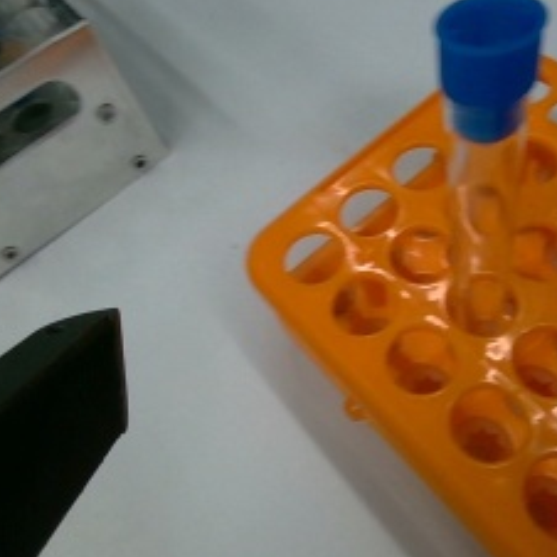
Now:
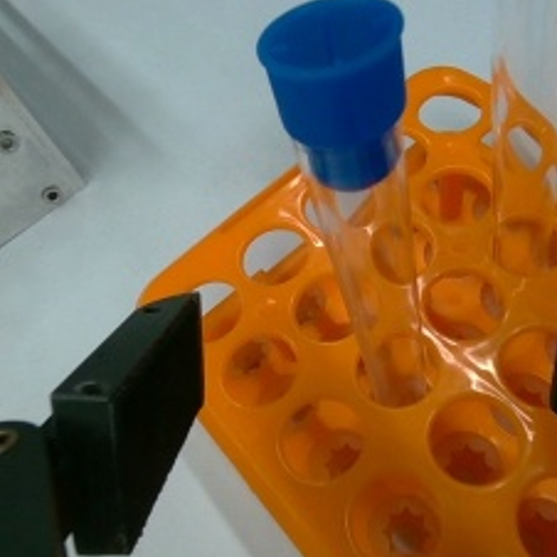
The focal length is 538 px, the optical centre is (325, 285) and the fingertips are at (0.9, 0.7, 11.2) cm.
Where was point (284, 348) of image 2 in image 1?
[373, 294]
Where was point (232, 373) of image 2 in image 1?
[335, 310]
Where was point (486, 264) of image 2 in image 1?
[556, 219]
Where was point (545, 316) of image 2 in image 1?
out of view
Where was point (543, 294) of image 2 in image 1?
out of view
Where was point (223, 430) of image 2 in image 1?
[329, 351]
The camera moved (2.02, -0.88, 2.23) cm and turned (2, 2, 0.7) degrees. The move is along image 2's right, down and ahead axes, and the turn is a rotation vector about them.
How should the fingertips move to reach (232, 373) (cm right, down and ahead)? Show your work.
Match in image 1: (335, 310)
Lens distortion: small
Without the rotation = (335, 310) rotated by (-2, -2, -0.7) degrees = (317, 329)
Parallax in x = 317 - 232 = 85 px
Pixels from centre = 317 - 325 = -8 px
Depth = (focal length · move right - pixels from centre · move ahead) / parallax = (538 · 2.02 - (-8) · 2.23) / 85 = (1086.76 - (-17.84)) / 85 = 1104.6 / 85 = 13.0 cm
Right of the camera = (x - centre x) · depth / focal length = (232 - 325) · 13.0 / 538 = -2.2 cm
Down from the camera = (y - centre y) · depth / focal length = (373 - 285) · 13.0 / 538 = 2.1 cm
Offset = (right, down, depth) - fingertips = (-2.2, 2.1, 13.0) - (0.9, 0.7, 11.2) = (-3.1, 1.4, 1.8) cm
If I closed now, would that point be between the fingertips? no
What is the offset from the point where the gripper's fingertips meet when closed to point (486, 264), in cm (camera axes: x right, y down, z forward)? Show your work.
Match in image 1: (556, 219)
Lens distortion: small
Without the rotation = (556, 219) rotated by (-2, -2, -0.7) degrees = (533, 236)
Parallax in x = 533 - 486 = 47 px
Pixels from centre = 533 - 325 = 208 px
Depth = (focal length · move right - pixels from centre · move ahead) / parallax = (538 · 2.02 - 208 · 2.23) / 47 = (1086.76 - 463.84) / 47 = 622.92 / 47 = 13.3 cm
Right of the camera = (x - centre x) · depth / focal length = (486 - 325) · 13.3 / 538 = 4.0 cm
Down from the camera = (y - centre y) · depth / focal length = (264 - 285) · 13.3 / 538 = -0.5 cm
Offset = (right, down, depth) - fingertips = (4.0, -0.5, 13.3) - (0.9, 0.7, 11.2) = (3.1, -1.2, 2.1) cm
If I closed now, would that point be between the fingertips? no
